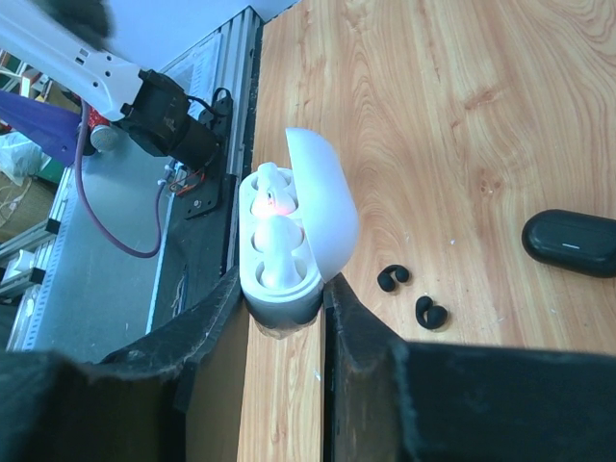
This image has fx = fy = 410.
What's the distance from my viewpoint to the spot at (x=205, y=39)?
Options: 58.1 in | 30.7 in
30.7 in
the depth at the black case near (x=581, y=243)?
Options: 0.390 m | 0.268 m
0.268 m
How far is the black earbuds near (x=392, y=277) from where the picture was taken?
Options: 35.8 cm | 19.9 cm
35.8 cm
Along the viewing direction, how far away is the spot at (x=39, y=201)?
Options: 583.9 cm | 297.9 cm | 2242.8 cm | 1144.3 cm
297.9 cm
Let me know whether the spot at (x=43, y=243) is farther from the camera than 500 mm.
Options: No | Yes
Yes
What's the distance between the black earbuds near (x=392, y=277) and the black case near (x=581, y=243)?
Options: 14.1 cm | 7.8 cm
14.1 cm
